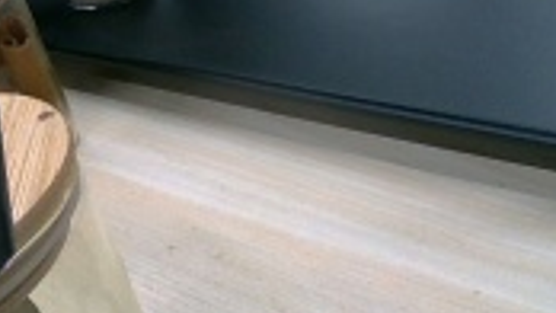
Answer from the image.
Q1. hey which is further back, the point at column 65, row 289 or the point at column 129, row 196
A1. The point at column 129, row 196

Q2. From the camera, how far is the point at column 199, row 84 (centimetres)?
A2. About 33.9 cm

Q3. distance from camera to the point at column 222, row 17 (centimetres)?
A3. About 38.5 cm

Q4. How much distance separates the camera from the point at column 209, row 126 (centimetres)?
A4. About 30.6 cm

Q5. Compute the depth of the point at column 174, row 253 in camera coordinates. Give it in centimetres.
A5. About 24.3 cm

